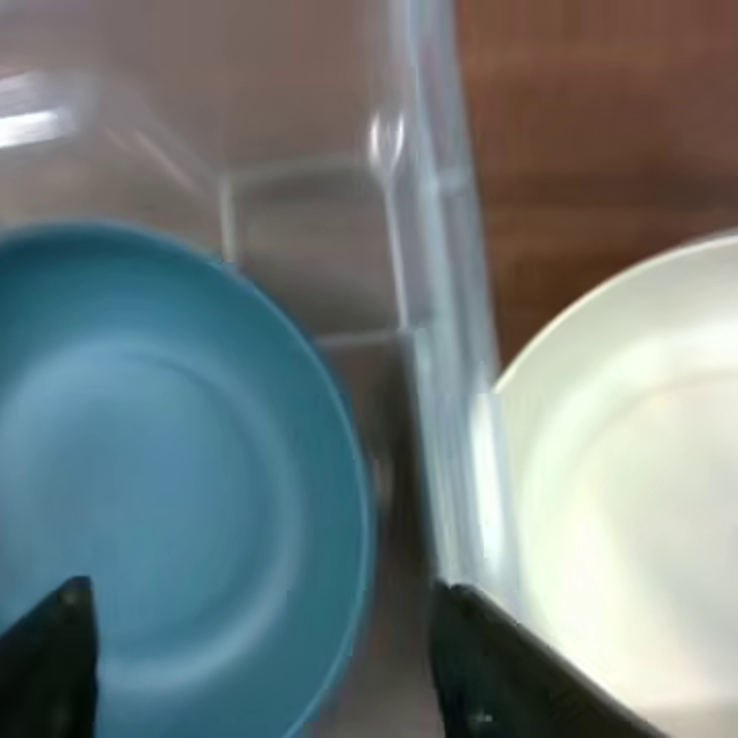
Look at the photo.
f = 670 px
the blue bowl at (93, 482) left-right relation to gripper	Left.
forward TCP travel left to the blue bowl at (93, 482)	14.8 cm.
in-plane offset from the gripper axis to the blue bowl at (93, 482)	Left: 7.5 cm; down: 8.0 cm.
